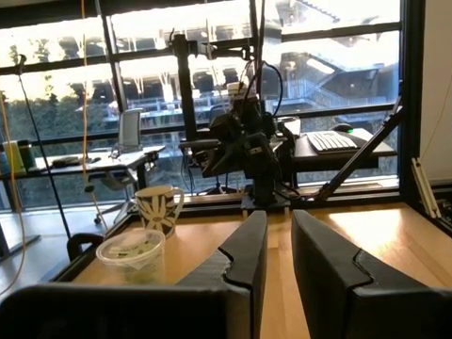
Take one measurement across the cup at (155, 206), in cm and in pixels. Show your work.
True size ≈ 10.2 cm
Opposite edges: (137, 200), (178, 214)
Apparent size = √((178 − 137)² + (214 − 200)²) = 43 px
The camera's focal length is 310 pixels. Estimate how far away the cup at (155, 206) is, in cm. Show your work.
Distance from the camera = focal length × true size / apparent size = 310 × 10.2 / 43 = 73.5 cm
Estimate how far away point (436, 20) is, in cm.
203.4
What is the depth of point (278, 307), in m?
0.435
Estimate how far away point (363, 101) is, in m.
3.149
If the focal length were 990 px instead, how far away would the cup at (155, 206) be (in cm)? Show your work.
Distance from the camera = focal length × true size / apparent size = 990 × 10.2 / 43 = 234.8 cm
